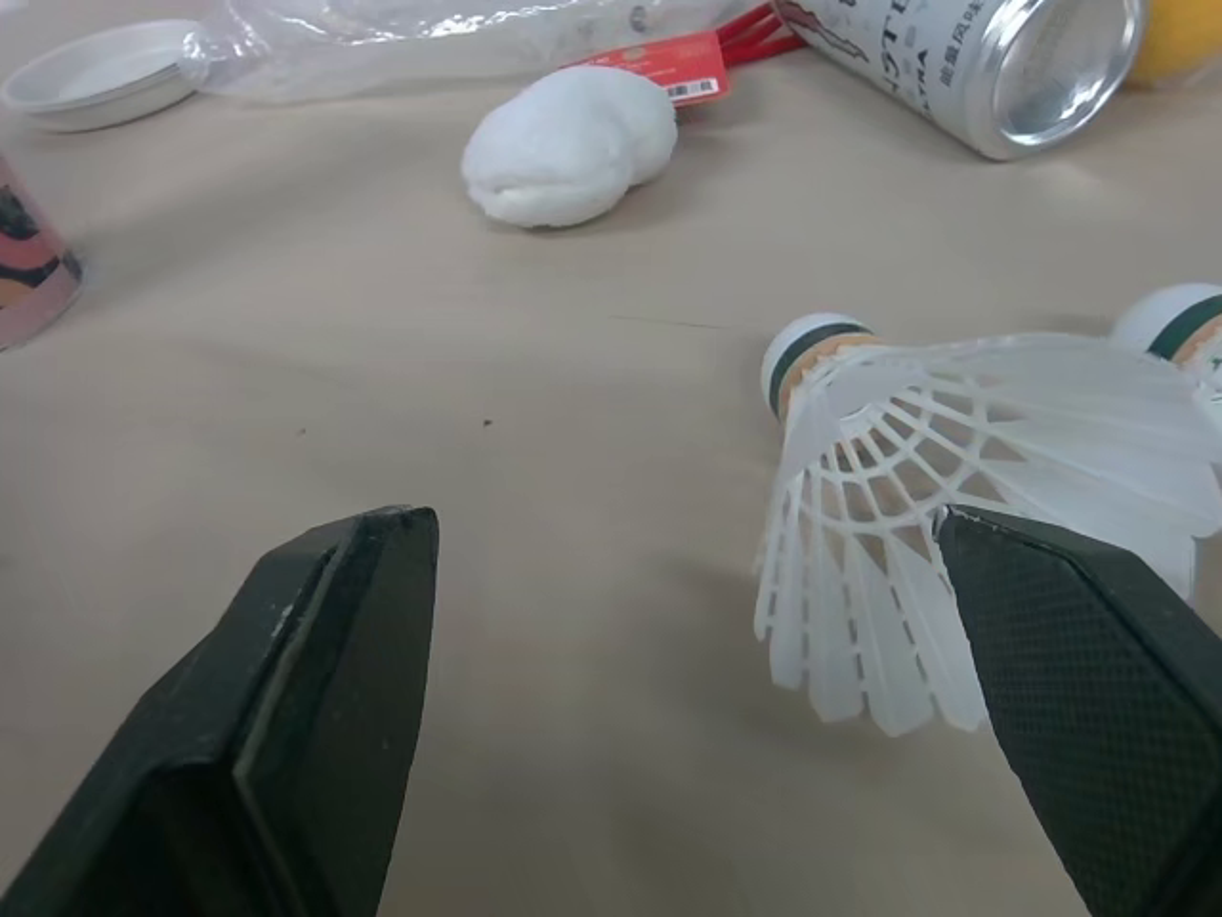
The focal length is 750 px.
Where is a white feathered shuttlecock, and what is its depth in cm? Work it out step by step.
Position in the image: (583, 134)
Edge pixels: (482, 206), (660, 87)
Size in the image = √((660 - 482)² + (206 - 87)²) = 214 px
Real size ≈ 6.8 cm
Depth = focal length × real size / size in the image = 750 × 6.8 / 214 = 23.8 cm
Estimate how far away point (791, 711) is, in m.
0.115
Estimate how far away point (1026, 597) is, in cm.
8.0
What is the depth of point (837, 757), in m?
0.106
